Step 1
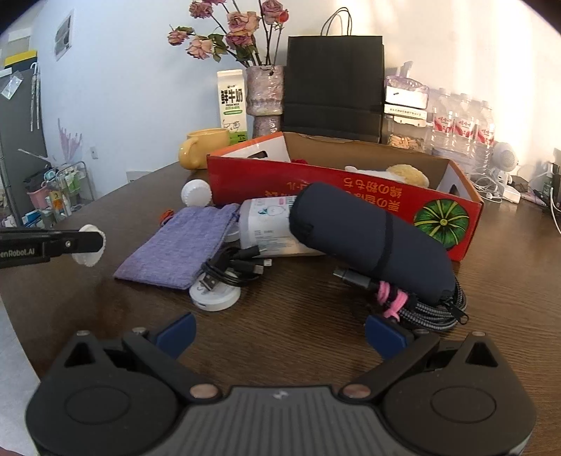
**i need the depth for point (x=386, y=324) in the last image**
About 10.5 centimetres.

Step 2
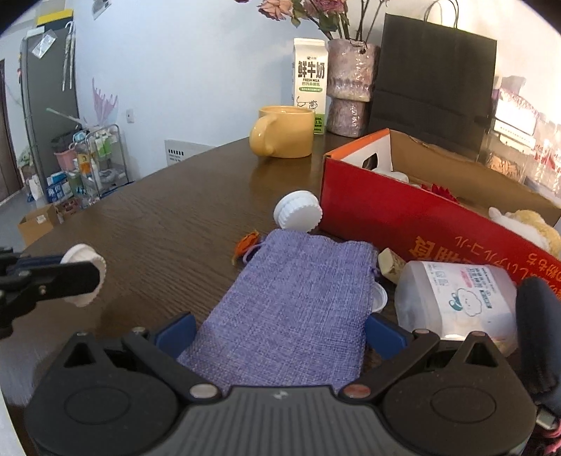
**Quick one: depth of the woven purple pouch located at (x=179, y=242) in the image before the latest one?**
About 26.0 centimetres.

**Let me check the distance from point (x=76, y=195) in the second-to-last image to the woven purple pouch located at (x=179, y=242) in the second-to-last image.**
About 178.1 centimetres.

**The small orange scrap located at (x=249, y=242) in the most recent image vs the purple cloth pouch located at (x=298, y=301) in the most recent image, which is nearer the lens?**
The purple cloth pouch.

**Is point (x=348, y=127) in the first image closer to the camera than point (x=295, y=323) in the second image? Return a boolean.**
False

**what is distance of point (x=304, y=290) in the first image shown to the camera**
About 21.0 centimetres.

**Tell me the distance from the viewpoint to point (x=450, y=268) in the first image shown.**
About 17.5 centimetres.

